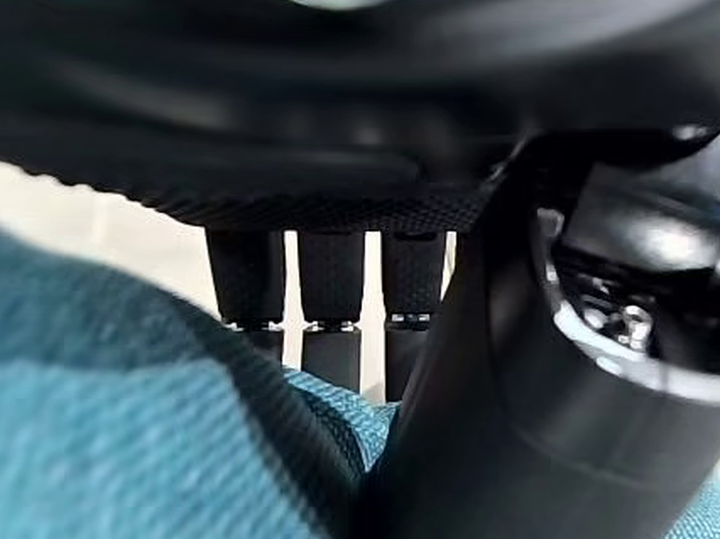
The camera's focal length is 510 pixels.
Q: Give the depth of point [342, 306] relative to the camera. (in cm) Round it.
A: 16 centimetres
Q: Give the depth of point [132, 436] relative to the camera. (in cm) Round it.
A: 7 centimetres
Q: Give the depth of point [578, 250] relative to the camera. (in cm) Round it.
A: 6 centimetres
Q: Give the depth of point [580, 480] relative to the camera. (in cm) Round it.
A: 6 centimetres
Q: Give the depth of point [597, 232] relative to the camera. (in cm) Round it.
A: 6 centimetres
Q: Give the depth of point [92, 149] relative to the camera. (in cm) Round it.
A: 7 centimetres
